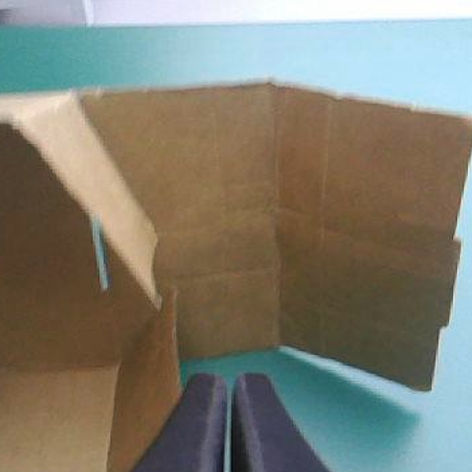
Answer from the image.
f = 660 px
Question: Is the box near (30,370) positioned to the left or right of the gripper in this frame?
Answer: left

Question: How far ahead of your fingertips is the box near (30,370), counting only the way the gripper faces? A rough figure will do.
Answer: ~26 cm

